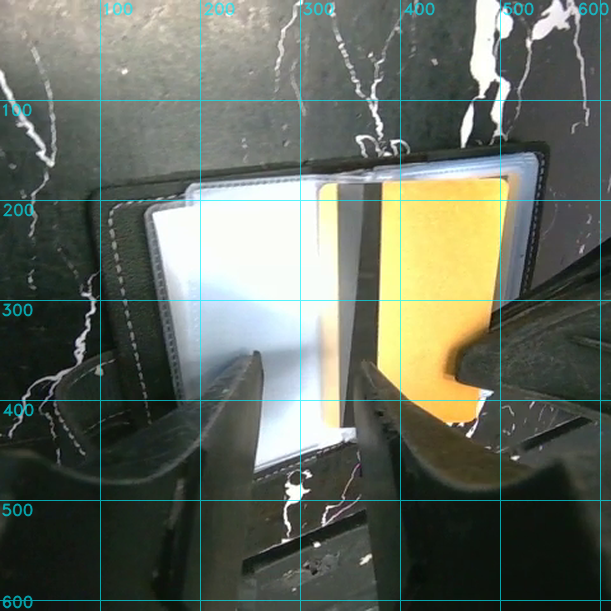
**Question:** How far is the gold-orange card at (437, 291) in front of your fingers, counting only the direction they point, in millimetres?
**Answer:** 24

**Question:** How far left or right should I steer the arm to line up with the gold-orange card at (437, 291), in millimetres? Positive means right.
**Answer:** 41

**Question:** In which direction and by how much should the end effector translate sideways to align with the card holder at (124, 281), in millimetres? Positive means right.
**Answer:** -45

